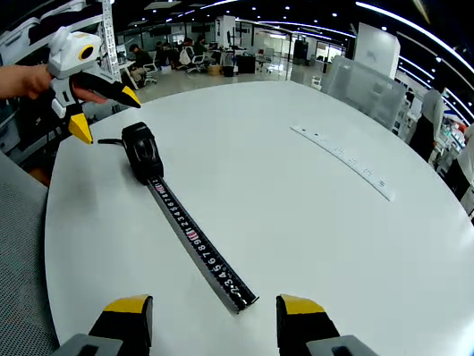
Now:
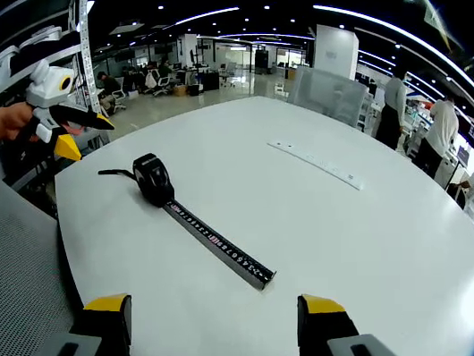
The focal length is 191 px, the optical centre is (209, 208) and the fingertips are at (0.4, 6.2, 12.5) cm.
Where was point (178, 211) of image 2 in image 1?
[161, 192]
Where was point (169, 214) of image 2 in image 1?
[152, 194]
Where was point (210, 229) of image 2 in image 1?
[191, 220]
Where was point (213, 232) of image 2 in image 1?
[194, 224]
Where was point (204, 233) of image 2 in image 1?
[182, 224]
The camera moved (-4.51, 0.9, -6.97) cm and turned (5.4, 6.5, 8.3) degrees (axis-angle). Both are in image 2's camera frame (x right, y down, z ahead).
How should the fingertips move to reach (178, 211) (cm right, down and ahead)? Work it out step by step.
Same point in image 1: (161, 192)
Lens distortion: small
Corrected for the turn = (161, 192) rotated by (-5.4, -6.5, -8.3) degrees = (137, 219)
Parallax in x = 137 - 178 = -41 px
Pixels from centre = 137 - 209 = -72 px
Depth = (focal length * move right - pixels from centre * move ahead) / parallax = (191 * (-4.51) - (-72) * (-6.97)) / (-41) = (-861.41 - 501.84) / (-41) = -1363.25 / (-41) = 33.2 cm
Right of the camera = (x - centre x) * depth / focal length = (178 - 209) * 33.2 / 191 = -5.4 cm
Down from the camera = (y - centre y) * depth / focal length = (211 - 208) * 33.2 / 191 = 0.5 cm
From the fingertips = (right, down, depth) - fingertips = (-5.4, 0.5, 33.2) - (0.4, 6.2, 12.5) = (-5.8, -5.7, 20.7) cm
Would closing now pinch that exact spot? no
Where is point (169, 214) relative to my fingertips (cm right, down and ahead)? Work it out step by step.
Same point in image 1: (152, 194)
Lens distortion: small
Corrected for the turn = (152, 194) rotated by (-5.4, -6.5, -8.3) degrees = (127, 222)
Parallax in x = 127 - 169 = -42 px
Pixels from centre = 127 - 209 = -82 px
Depth = (focal length * move right - pixels from centre * move ahead) / parallax = (191 * (-4.51) - (-82) * (-6.97)) / (-42) = (-861.41 - 571.54) / (-42) = -1432.95 / (-42) = 34.1 cm
Right of the camera = (x - centre x) * depth / focal length = (169 - 209) * 34.1 / 191 = -7.1 cm
Down from the camera = (y - centre y) * depth / focal length = (214 - 208) * 34.1 / 191 = 1.1 cm
From the fingertips = (right, down, depth) - fingertips = (-7.1, 1.1, 34.1) - (0.4, 6.2, 12.5) = (-7.5, -5.1, 21.6) cm
Would closing now pinch that exact spot? no
